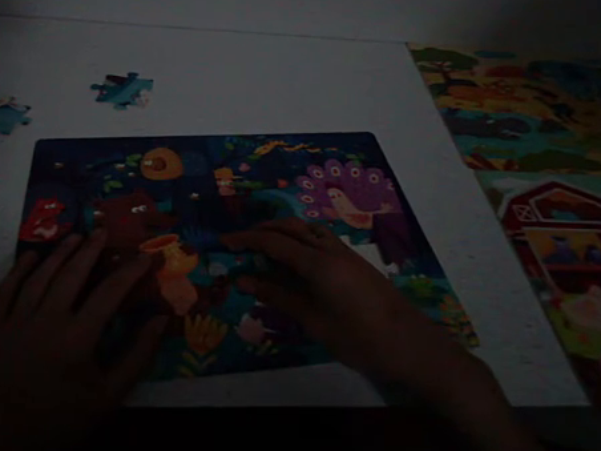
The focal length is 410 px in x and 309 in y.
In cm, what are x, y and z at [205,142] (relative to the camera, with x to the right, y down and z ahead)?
(-8.4, -9.5, 35.2)

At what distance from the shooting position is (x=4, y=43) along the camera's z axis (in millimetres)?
337

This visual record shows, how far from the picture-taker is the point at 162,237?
0.31 meters

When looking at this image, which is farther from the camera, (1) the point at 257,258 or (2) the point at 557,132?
(2) the point at 557,132

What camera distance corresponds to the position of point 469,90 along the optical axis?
18.86 inches

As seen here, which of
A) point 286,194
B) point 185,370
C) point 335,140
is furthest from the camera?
point 335,140

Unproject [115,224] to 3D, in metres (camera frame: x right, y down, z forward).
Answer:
(-0.139, 0.002, 0.302)

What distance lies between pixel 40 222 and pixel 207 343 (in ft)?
0.53

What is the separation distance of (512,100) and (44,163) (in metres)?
0.49

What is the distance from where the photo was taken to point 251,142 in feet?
1.21

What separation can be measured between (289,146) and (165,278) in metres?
0.18

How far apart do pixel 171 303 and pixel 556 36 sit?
0.62 metres

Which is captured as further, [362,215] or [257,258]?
[362,215]

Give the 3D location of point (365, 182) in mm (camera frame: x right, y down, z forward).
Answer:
(54, -51, 383)

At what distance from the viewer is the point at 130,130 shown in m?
0.33

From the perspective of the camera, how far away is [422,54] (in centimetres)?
49.3

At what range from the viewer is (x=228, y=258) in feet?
1.02

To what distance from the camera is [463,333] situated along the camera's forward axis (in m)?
0.35

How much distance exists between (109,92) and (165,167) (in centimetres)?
12.5

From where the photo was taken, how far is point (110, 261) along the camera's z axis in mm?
287

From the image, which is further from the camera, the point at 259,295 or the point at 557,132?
the point at 557,132

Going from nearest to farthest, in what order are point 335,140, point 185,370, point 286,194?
point 185,370 → point 286,194 → point 335,140

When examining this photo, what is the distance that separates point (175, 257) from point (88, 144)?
0.486 feet
